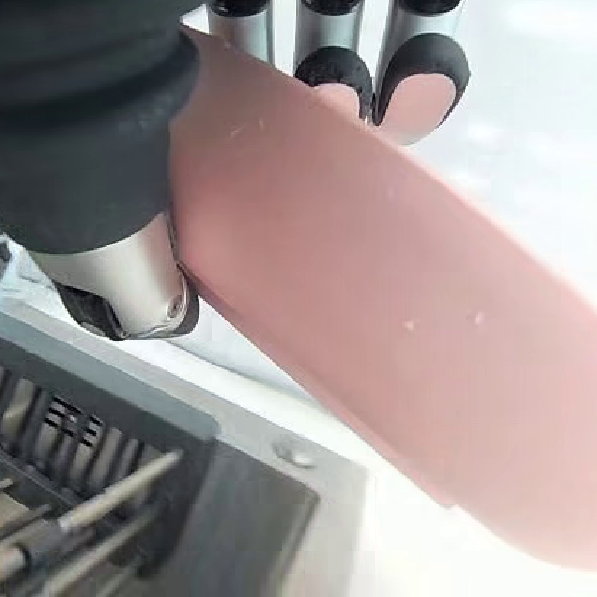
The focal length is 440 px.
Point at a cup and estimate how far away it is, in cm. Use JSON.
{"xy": [443, 336], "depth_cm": 6.9}
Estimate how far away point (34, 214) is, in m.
0.06
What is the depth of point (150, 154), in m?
0.06
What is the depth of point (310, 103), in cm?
6.5
